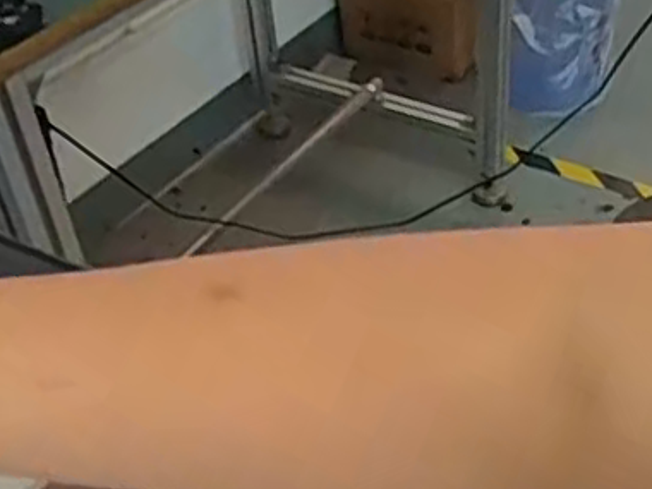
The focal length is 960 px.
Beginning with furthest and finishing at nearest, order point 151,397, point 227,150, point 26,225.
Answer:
point 227,150, point 26,225, point 151,397

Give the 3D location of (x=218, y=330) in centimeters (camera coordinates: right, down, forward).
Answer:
(-2.7, 2.2, 25.1)

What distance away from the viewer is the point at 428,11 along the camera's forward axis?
6.347ft

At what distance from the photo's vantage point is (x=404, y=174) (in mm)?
1658

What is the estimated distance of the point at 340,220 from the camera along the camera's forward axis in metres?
1.71

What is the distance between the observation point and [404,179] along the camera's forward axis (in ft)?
5.45

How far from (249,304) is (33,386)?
59 millimetres

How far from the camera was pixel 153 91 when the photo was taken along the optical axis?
1661 millimetres

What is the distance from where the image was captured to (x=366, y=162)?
5.425 feet

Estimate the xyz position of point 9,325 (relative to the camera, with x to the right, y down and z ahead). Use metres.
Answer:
(-0.081, 0.021, 0.259)

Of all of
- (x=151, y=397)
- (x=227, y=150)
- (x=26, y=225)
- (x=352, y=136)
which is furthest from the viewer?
(x=227, y=150)

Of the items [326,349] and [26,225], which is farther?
[26,225]

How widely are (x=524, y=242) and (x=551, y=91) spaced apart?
164.8 cm

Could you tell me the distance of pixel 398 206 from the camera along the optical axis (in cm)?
170.6

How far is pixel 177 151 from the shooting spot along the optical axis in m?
1.80

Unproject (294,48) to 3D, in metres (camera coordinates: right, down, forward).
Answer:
(-0.064, -0.403, 1.979)

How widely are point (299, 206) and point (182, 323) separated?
1.47m

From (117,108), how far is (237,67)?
0.24 m

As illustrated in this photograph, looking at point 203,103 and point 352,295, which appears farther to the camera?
point 203,103

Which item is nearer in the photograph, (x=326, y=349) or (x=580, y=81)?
(x=326, y=349)

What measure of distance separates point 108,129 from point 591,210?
84.2cm

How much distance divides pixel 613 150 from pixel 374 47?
0.54 metres

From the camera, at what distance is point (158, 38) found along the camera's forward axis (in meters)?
1.61
